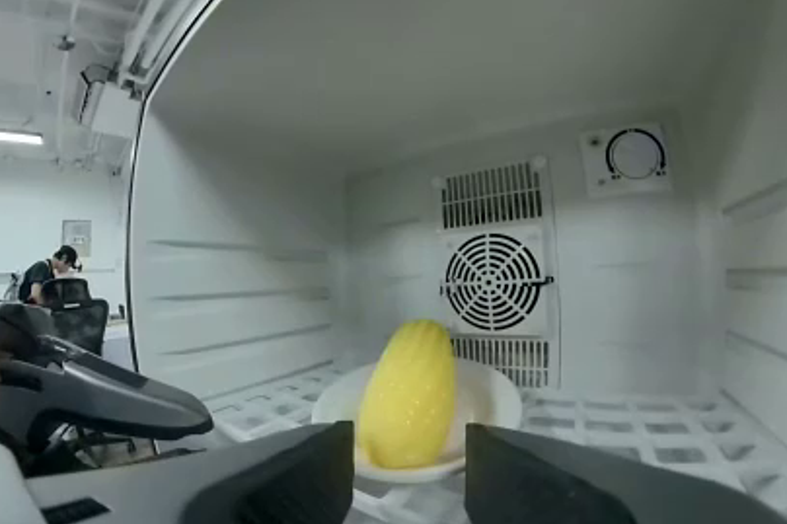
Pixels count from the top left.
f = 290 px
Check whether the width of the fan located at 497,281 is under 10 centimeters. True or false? true
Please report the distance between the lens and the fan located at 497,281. 23.2 centimeters
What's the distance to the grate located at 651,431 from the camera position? 12.7 centimeters
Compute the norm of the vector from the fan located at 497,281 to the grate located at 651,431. 14.9 centimeters
